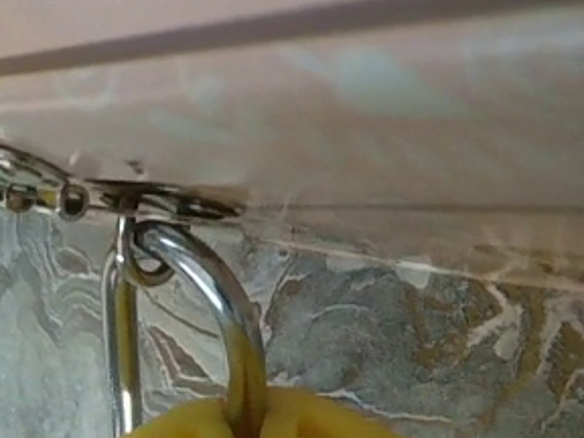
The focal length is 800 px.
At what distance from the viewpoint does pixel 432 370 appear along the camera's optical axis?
0.12m

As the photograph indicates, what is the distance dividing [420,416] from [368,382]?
0.01 m

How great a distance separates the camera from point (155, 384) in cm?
16.5

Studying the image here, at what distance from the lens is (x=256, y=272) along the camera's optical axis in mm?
153

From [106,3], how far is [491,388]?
8.5cm

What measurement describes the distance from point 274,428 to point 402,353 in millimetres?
48

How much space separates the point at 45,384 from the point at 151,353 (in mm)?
40

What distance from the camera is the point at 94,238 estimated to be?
0.19 metres

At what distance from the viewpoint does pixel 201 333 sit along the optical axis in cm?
16.0

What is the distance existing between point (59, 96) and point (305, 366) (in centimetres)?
9.2

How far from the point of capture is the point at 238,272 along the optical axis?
0.514ft

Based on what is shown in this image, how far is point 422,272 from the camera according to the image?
12.9 cm

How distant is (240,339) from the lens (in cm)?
8.8

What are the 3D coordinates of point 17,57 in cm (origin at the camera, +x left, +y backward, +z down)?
(2.2, -6.0, -1.3)

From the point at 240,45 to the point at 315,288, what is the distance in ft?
0.33

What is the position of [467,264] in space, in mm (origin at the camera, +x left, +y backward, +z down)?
(-26, -121, 6)

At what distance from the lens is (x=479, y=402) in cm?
11.7

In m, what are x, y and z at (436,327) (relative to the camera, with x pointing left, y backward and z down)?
(-0.022, -0.124, 0.016)
